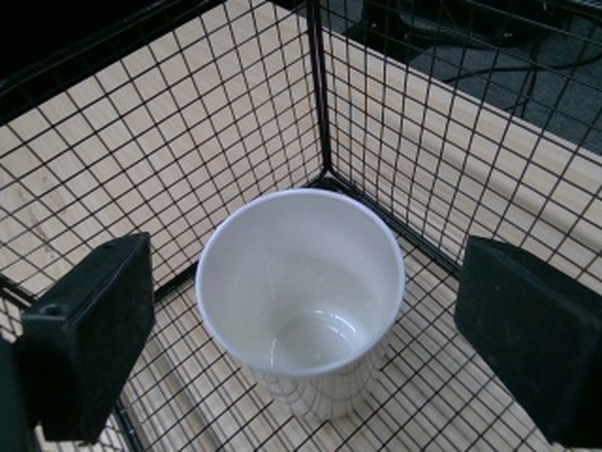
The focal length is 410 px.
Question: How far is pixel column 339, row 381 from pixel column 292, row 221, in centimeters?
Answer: About 6.9cm.

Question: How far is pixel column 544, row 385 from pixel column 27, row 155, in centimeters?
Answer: About 43.8cm.

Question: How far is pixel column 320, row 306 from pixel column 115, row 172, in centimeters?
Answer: About 22.3cm.

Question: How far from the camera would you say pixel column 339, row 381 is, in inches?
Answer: About 5.4in.

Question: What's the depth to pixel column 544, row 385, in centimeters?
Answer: About 7.9cm.

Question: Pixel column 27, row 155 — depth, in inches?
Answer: About 14.7in.

